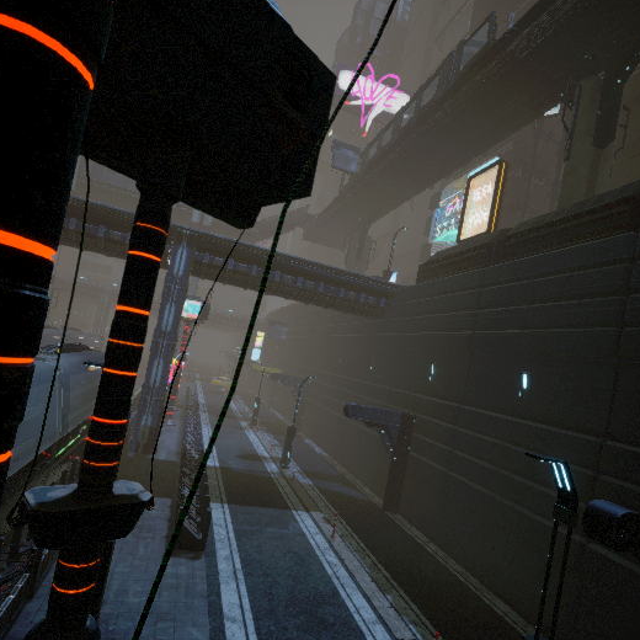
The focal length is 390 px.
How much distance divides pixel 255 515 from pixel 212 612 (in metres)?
6.26

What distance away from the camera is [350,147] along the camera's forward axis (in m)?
37.9

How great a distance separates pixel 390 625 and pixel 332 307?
16.9 m

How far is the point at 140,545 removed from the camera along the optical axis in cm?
1121

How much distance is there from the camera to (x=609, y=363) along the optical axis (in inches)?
463

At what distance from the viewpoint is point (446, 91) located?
82.4 feet

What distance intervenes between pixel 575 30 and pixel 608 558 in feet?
69.7

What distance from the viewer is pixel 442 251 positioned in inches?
889

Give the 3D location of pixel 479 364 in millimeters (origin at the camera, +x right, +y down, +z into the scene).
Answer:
(6556, 1899, 16652)

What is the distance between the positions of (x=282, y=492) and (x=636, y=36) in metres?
25.0

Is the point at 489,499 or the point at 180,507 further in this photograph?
the point at 489,499

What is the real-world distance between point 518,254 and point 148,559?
17.3m

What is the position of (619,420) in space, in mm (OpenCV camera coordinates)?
(8148, 2768, 11095)

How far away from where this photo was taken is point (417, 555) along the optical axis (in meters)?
14.8

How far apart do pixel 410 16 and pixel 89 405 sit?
89.1 m

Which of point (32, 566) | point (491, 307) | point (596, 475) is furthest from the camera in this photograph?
point (491, 307)

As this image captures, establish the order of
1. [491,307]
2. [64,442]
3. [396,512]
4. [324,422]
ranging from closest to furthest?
[64,442] < [491,307] < [396,512] < [324,422]

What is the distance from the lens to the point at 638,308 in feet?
36.9

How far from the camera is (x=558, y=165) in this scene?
30.3 meters

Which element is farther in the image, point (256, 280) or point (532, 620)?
point (256, 280)

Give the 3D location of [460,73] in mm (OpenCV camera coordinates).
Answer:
(8230, -14508, 24852)

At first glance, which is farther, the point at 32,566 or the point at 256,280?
the point at 256,280

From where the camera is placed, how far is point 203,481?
1515 centimetres
